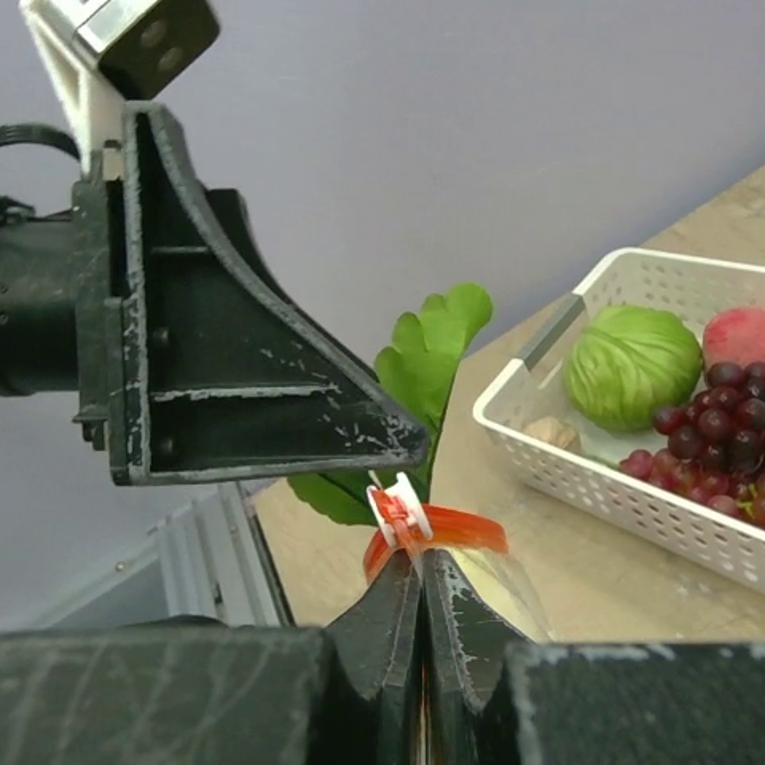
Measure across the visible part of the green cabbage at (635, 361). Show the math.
Physical size ≈ 9.8 cm
Endpoints: (583, 414), (679, 318)
Size in the image = √((679 − 583)² + (414 − 318)²) = 136 px
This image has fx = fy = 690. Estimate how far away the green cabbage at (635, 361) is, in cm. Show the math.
Distance = focal length × physical size ÷ size in the image = 690 × 9.8 ÷ 136 = 49.7 cm
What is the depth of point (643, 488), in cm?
41.2
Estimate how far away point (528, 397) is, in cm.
54.2
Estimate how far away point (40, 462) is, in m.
0.600
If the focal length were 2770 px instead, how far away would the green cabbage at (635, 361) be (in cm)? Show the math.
Distance = focal length × physical size ÷ size in the image = 2770 × 9.8 ÷ 136 = 199.6 cm
